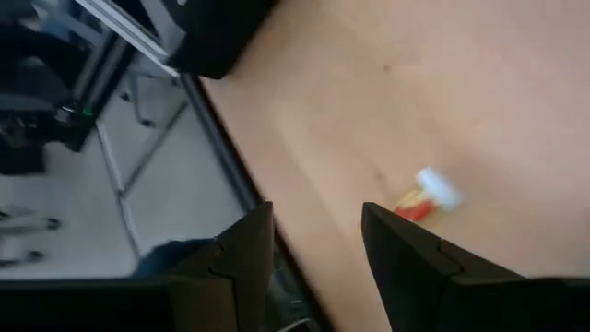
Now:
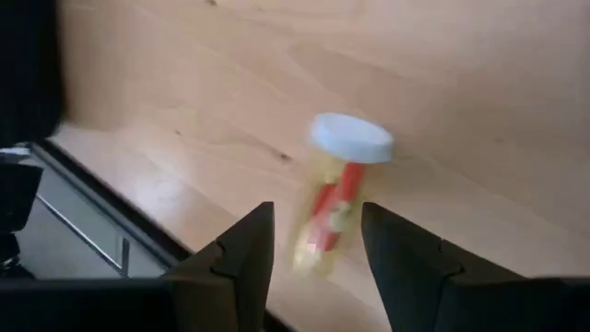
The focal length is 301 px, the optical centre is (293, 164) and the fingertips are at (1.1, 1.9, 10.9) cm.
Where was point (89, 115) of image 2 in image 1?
[247, 81]
